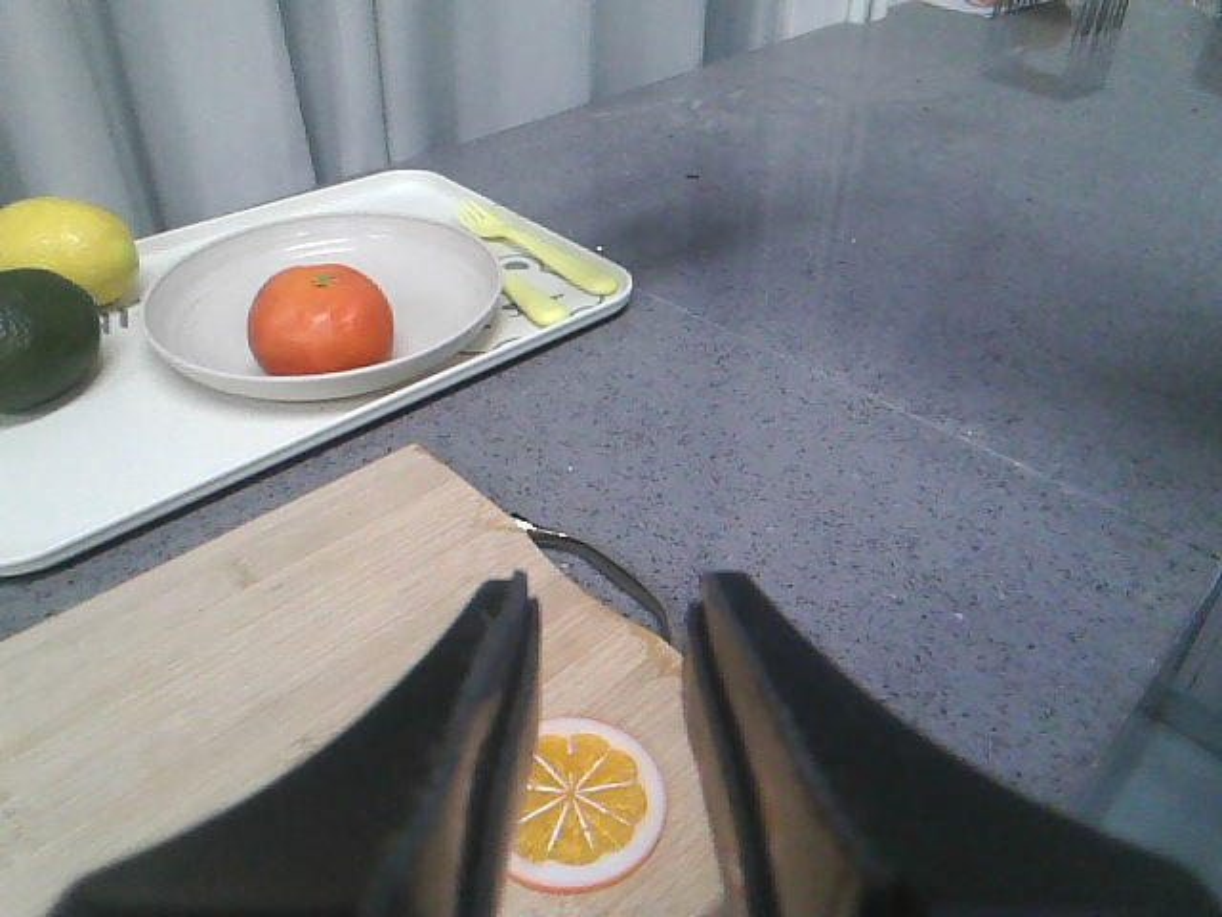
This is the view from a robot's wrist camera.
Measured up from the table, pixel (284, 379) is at 3.1 centimeters.
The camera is 28.3 centimeters above the table.
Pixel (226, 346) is 0.0 centimeters above the table.
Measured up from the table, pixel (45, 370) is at 3.2 centimeters.
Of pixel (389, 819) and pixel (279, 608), pixel (389, 819) is higher.
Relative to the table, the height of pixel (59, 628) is 1.5 centimeters.
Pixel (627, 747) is 1.7 centimeters above the table.
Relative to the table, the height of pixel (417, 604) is 1.6 centimeters.
